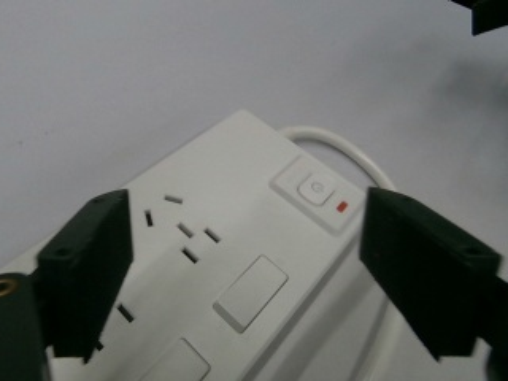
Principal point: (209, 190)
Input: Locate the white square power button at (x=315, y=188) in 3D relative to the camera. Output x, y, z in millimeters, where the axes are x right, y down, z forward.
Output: (48, -1, 158)
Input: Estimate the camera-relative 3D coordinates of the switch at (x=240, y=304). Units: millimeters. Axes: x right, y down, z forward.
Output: (11, 41, 123)
